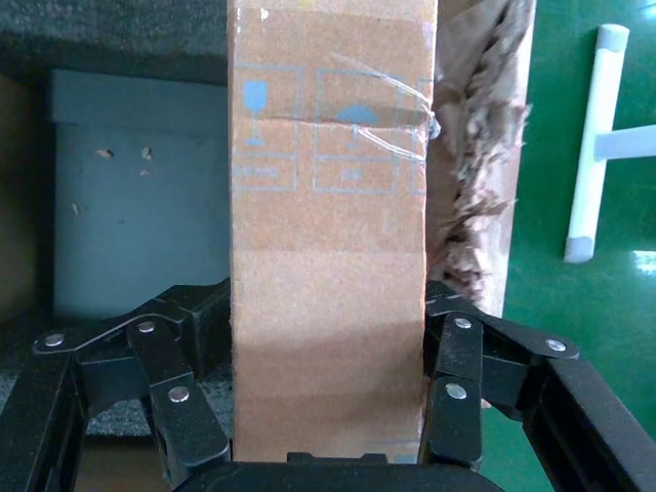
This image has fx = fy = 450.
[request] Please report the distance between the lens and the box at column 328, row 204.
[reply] Depth: 5 inches.
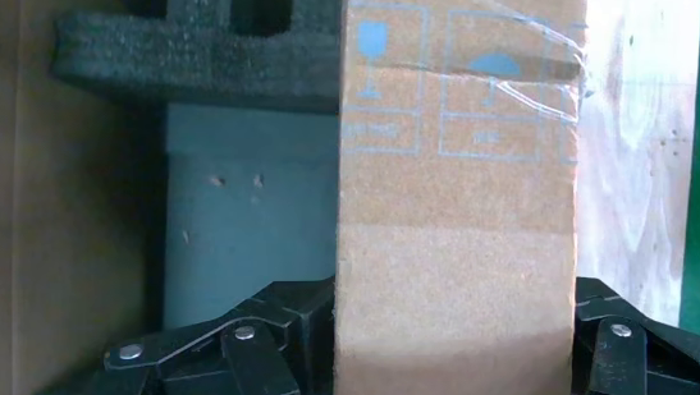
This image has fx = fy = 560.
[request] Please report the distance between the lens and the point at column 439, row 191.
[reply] Depth: 5 inches.
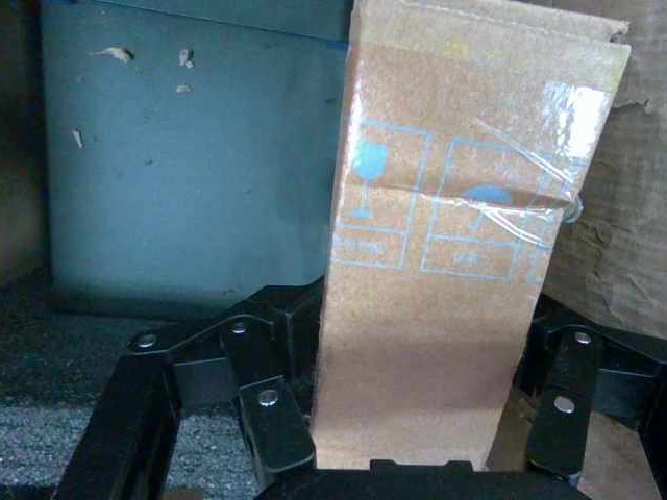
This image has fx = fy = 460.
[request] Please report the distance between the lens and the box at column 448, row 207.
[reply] Depth: 4 inches.
